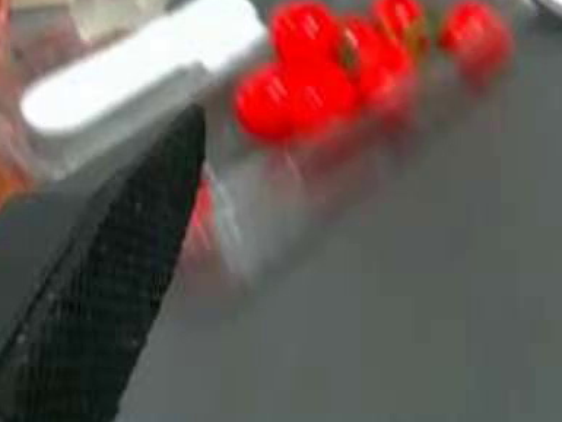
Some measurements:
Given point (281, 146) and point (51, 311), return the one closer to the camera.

Point (51, 311) is the nearer one.

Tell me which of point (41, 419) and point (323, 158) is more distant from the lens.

I'd go with point (323, 158).

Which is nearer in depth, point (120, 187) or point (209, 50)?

Point (120, 187) is the nearer one.

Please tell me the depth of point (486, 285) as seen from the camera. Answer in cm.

22.8 centimetres.

